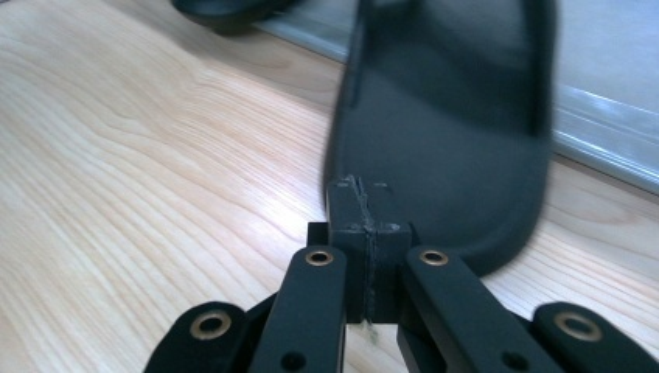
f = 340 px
camera range to the slipper at (453, 117)	174 mm.
measured depth of the surface at (104, 224)	190 mm.
the surface at (540, 17) range from camera	204 mm.
more distant of the surface at (171, 140) / the surface at (237, 258)	The surface at (171, 140).
est. distance the slipper at (453, 117) to the surface at (33, 64)	332 mm.
depth to the surface at (558, 212)	158 mm.
viewer distance to the surface at (33, 64)	278 mm.
the surface at (499, 255) camera distance	133 mm.
